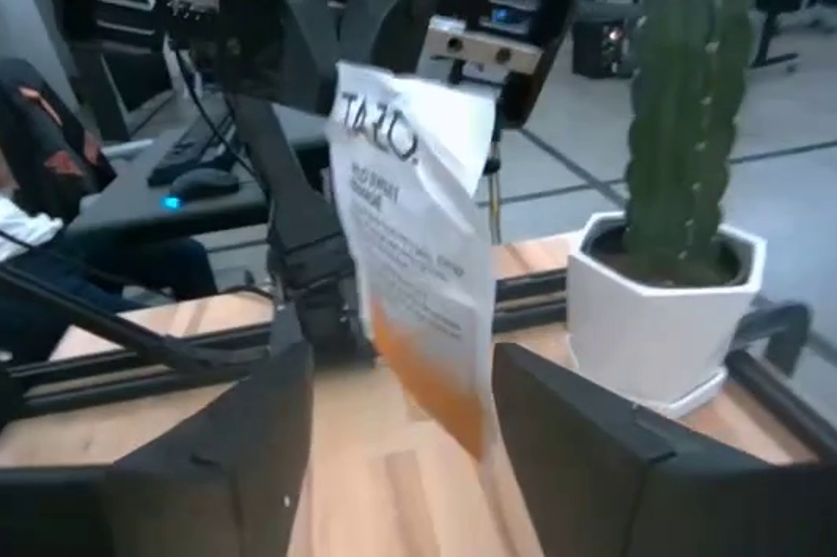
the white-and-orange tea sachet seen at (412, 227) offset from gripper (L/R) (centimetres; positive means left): -0.2
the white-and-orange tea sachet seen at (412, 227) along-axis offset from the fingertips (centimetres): 2.1
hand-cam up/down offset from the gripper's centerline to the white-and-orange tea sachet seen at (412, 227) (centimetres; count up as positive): 2.5
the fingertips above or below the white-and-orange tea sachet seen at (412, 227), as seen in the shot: below
